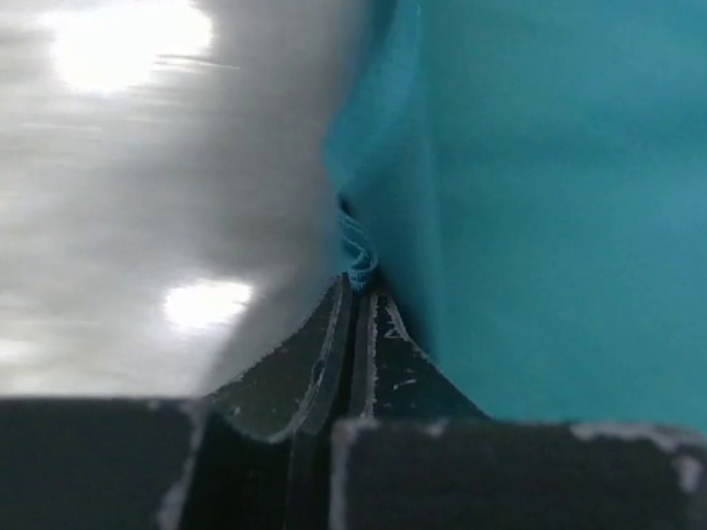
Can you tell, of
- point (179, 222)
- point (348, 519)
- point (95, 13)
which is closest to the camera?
point (348, 519)

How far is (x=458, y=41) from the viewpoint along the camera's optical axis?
161 millimetres

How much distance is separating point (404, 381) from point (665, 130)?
0.133m

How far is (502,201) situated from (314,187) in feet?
0.178

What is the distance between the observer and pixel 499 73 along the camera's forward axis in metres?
0.166

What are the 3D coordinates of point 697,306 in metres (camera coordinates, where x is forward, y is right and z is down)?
(0.202, 0.111, 0.013)

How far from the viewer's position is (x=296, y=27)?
15.2 cm

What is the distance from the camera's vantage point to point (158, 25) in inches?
5.83

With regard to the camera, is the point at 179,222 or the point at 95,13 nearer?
the point at 95,13

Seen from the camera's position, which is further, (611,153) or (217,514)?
(611,153)

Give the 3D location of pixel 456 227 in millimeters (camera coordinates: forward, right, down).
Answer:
(182, 30, -11)

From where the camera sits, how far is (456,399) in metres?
0.083

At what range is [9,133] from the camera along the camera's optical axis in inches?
6.03

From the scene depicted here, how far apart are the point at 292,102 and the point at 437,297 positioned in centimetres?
7.1

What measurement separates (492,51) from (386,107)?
0.032 metres

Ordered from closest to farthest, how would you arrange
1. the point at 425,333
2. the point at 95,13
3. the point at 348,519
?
1. the point at 348,519
2. the point at 95,13
3. the point at 425,333

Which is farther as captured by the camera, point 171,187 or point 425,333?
point 425,333

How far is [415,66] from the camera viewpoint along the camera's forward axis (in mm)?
161

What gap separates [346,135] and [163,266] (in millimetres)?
59

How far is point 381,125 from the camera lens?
0.165 m

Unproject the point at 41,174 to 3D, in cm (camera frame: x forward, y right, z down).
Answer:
(15.8, -7.5, -2.2)

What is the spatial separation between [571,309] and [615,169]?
0.045 metres

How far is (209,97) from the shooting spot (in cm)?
15.6
